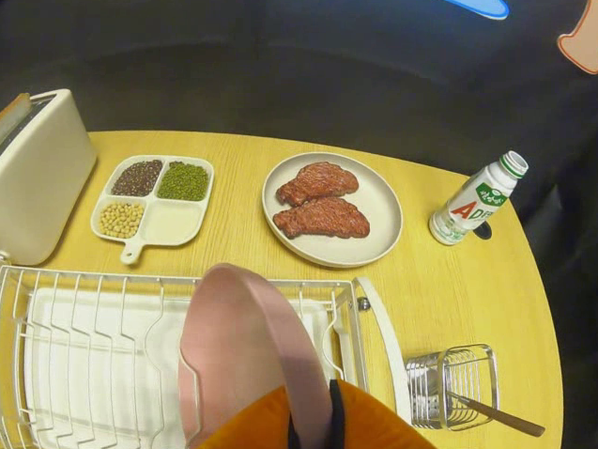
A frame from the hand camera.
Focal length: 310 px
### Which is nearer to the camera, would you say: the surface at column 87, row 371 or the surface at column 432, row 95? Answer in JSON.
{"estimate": "surface at column 87, row 371"}

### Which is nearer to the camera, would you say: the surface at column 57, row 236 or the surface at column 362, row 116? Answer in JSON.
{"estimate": "surface at column 57, row 236"}

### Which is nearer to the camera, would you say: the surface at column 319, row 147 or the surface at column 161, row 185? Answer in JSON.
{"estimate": "surface at column 161, row 185"}

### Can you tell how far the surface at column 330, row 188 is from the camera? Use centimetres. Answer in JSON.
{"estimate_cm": 44.0}

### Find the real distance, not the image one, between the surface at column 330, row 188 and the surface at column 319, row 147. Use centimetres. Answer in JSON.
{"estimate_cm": 13.0}

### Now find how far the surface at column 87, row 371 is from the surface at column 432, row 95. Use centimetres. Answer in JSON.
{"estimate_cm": 64.2}

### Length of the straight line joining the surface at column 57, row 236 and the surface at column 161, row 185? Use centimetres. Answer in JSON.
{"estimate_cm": 16.7}

